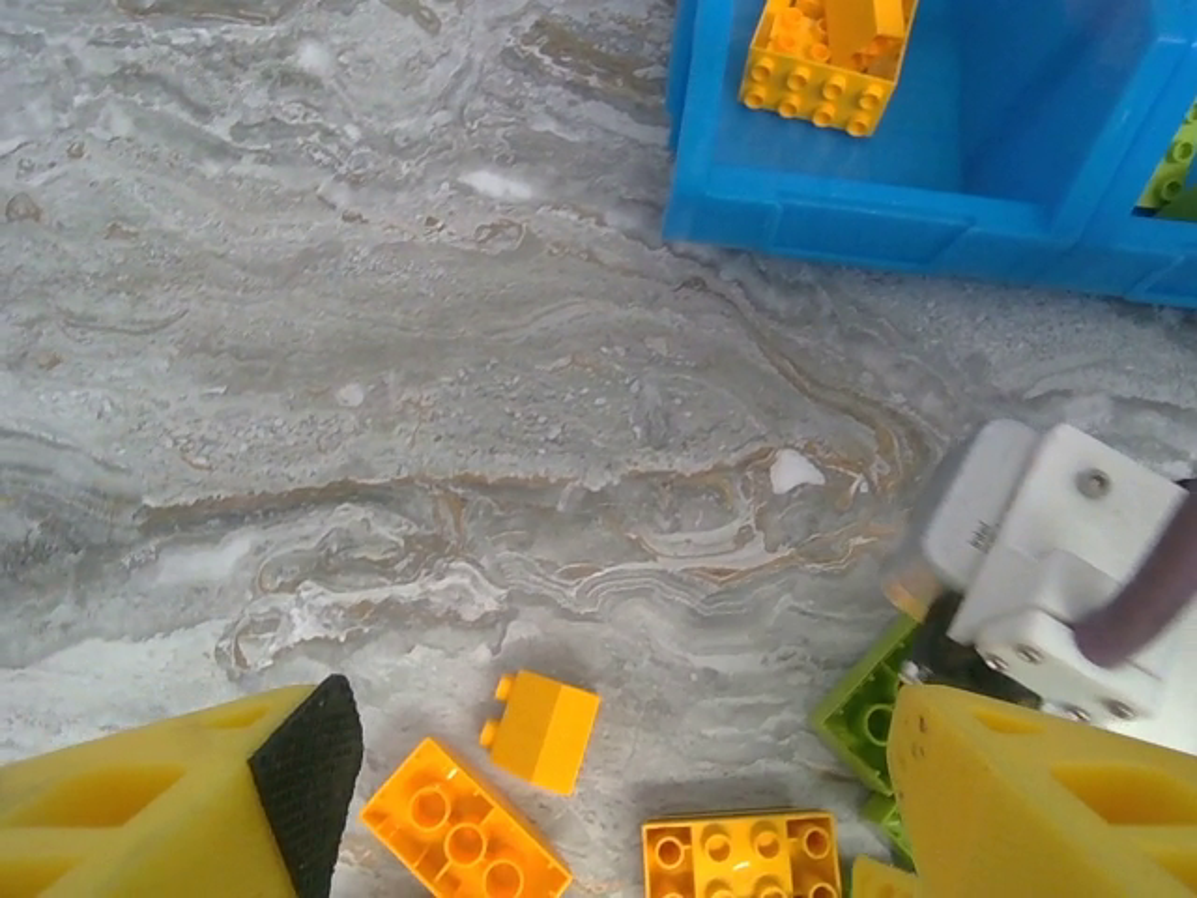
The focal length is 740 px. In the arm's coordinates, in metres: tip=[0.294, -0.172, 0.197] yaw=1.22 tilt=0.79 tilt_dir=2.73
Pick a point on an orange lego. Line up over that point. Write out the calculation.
Orange lego: at (537, 739)
Going straight down, the gripper lands at: (585, 716)
Gap right in the image ≈ -0.014 m
Gap up in the image ≈ -0.007 m
Image right, in the arm's axes = (cos(yaw), sin(yaw)) = (cos(1.22), sin(1.22)) = (0.344, 0.939)
Image up, in the arm's axes = (-sin(yaw), cos(yaw)) = (-0.939, 0.344)
Move = gap right · image right + gap up · image up = -0.014 · (0.344, 0.939) + (-0.007) · (-0.939, 0.344) = (0.002, -0.016) m
New position = tip + move = (0.294, -0.172) + (0.002, -0.016) = (0.296, -0.188) m
Length of the move = √(0.002² + (-0.016)²) = 0.016 m
Already lined up (within 0.02 m)? 0.016 < 0.02, so yes
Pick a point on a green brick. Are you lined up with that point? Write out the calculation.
Green brick: at (850, 719)
Going straight down, the gripper lands at: (585, 716)
Gap right in the image ≈ 0.092 m
Gap up in the image ≈ 0.000 m
Image right, in the arm's axes = (cos(yaw), sin(yaw)) = (cos(1.22), sin(1.22)) = (0.344, 0.939)
Image up, in the arm's axes = (-sin(yaw), cos(yaw)) = (-0.939, 0.344)
Move = gap right · image right + gap up · image up = 0.092 · (0.344, 0.939) + 0.000 · (-0.939, 0.344) = (0.032, 0.086) m
New position = tip + move = (0.294, -0.172) + (0.032, 0.086) = (0.326, -0.086) m
Length of the move = √(0.032² + 0.086²) = 0.092 m
Lined up (within 0.02 m)? 0.092 ≥ 0.02, so no
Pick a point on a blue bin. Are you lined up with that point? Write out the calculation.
Blue bin: at (1016, 148)
Going straight down, the gripper lands at: (585, 716)
Gap right in the image ≈ 0.171 m
Gap up in the image ≈ 0.217 m
Image right, in the arm's axes = (cos(yaw), sin(yaw)) = (cos(1.22), sin(1.22)) = (0.344, 0.939)
Image up, in the arm's axes = (-sin(yaw), cos(yaw)) = (-0.939, 0.344)
Move = gap right · image right + gap up · image up = 0.171 · (0.344, 0.939) + 0.217 · (-0.939, 0.344) = (-0.145, 0.235) m
New position = tip + move = (0.294, -0.172) + (-0.145, 0.235) = (0.149, 0.063) m
Length of the move = √((-0.145)² + 0.235²) = 0.276 m
Lined up (within 0.02 m)? 0.276 ≥ 0.02, so no
